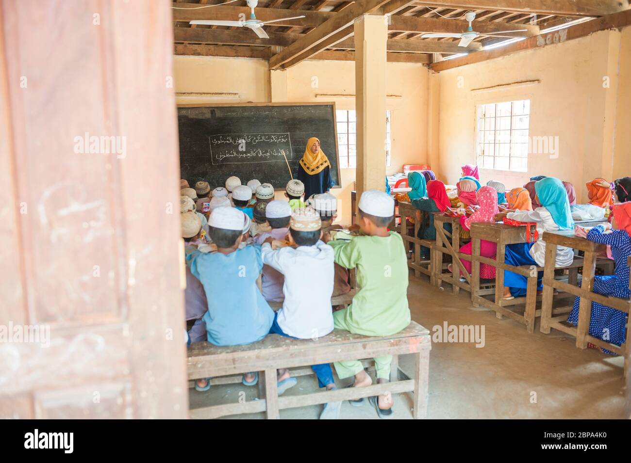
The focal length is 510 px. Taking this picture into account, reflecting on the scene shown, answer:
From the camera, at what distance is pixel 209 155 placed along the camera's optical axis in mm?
7047

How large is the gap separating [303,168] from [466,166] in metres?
3.12

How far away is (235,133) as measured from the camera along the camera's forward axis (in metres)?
7.16

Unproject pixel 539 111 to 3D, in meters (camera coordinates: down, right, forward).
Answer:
(-1.78, 3.32, 7.53)

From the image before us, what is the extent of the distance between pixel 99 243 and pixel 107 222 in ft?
0.16

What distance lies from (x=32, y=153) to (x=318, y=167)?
5.29m

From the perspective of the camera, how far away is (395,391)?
2.55 metres

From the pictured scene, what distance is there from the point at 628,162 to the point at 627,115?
22.2 inches

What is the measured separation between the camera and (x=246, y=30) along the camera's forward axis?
7.19 meters

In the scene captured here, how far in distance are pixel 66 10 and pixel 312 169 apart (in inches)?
207

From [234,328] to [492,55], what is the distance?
751cm

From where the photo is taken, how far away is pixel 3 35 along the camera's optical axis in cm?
100

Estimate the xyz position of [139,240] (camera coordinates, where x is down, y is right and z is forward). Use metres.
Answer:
(0.02, -0.38, 1.09)

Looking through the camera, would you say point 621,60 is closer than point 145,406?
No

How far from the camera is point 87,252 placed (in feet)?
3.57

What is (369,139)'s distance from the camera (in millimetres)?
4066

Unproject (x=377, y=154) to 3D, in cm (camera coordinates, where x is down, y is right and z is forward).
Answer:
(-62, 50, 410)

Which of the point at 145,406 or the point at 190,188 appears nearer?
the point at 145,406

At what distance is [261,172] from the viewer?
23.6ft

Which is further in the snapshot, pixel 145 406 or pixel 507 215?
pixel 507 215

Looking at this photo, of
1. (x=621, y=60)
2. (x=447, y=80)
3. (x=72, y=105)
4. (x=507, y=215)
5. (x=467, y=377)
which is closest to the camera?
(x=72, y=105)

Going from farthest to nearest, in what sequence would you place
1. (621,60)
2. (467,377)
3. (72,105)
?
(621,60) → (467,377) → (72,105)

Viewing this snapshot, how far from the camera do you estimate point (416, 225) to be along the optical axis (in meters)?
5.48
